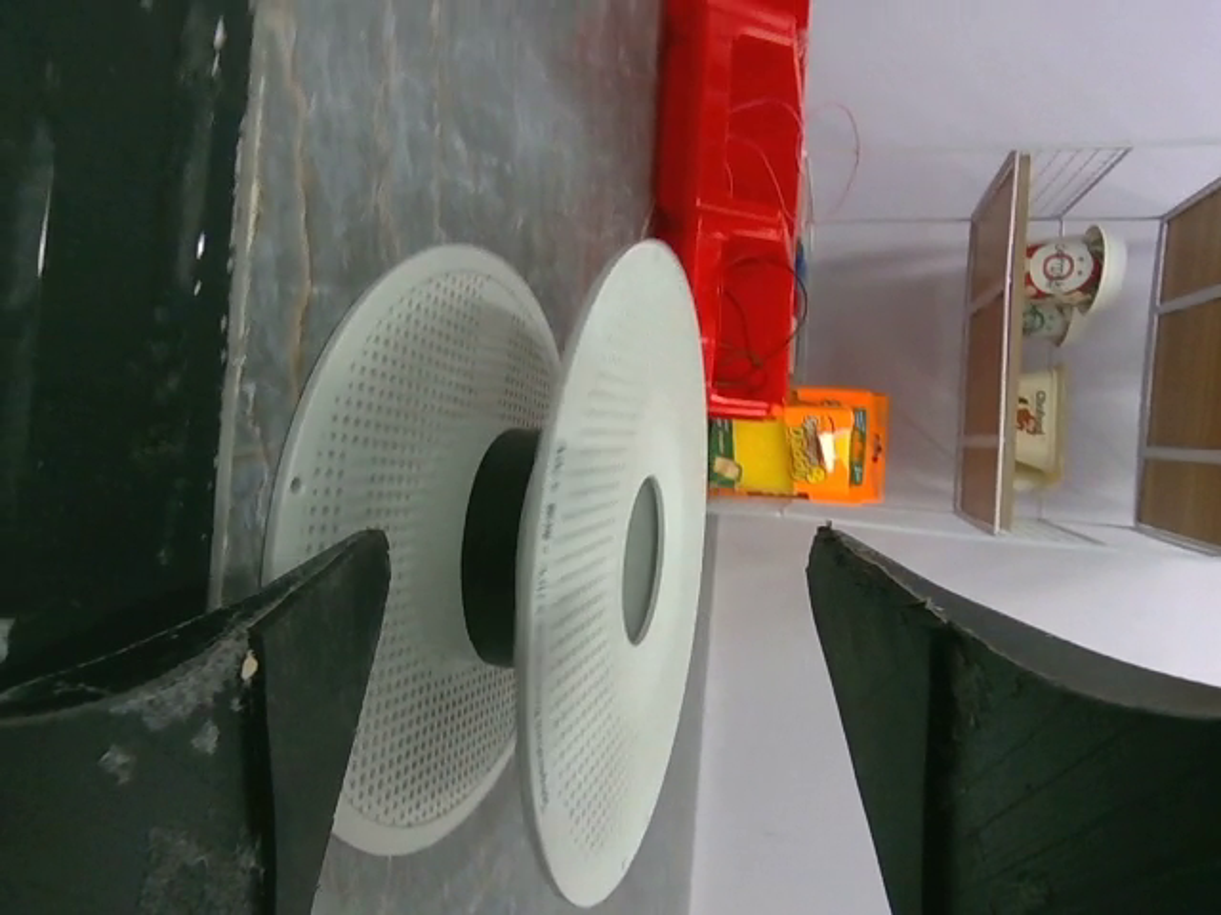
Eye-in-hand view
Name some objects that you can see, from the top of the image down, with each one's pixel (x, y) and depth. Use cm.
1. black stovetop: [121, 121], 12.8 cm
2. red plastic basket: [731, 122], 56.0 cm
3. white perforated plastic spool: [393, 424], 21.4 cm
4. white perforated plastic spool: [600, 719], 19.8 cm

